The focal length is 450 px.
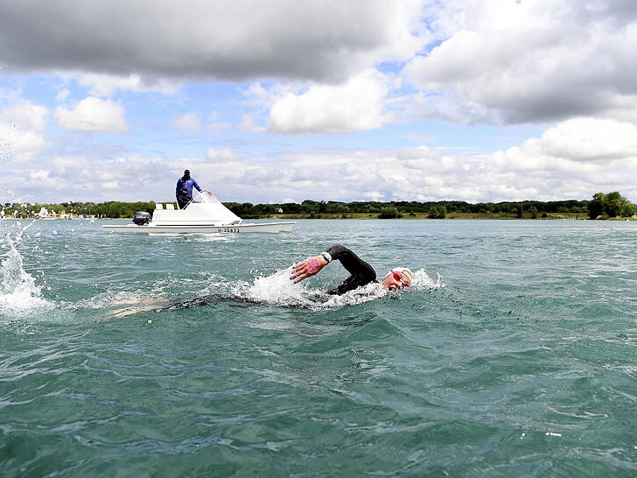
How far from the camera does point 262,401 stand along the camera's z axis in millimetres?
4001

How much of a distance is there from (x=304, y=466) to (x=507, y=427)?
1.67 metres

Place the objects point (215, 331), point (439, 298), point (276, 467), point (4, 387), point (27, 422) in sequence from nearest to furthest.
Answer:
point (276, 467) → point (27, 422) → point (4, 387) → point (215, 331) → point (439, 298)

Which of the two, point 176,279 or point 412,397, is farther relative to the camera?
point 176,279

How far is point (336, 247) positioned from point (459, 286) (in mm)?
4582

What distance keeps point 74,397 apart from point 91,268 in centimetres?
1120

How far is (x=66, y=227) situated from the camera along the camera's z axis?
2112 inches

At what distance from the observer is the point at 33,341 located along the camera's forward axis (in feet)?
19.2

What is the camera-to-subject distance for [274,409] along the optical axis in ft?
12.6

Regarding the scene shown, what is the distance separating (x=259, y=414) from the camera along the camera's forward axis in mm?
3733

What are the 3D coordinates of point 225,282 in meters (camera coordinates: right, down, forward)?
(-2.50, 1.17, 11.95)

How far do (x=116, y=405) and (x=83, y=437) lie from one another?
0.54m

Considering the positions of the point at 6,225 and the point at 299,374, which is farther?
the point at 6,225

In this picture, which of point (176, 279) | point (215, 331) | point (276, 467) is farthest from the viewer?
point (176, 279)

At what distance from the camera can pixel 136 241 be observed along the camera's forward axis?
85.3ft

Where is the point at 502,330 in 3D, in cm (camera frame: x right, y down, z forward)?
(268, 133, 651)

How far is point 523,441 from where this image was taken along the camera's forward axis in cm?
331

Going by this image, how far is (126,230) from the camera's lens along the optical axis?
32293 mm

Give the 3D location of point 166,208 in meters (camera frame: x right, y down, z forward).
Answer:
(-10.81, -2.14, 31.67)

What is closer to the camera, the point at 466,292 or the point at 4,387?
the point at 4,387

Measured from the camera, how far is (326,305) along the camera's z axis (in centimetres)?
823

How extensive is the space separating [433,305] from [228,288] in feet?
16.6

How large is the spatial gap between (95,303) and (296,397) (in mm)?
5796
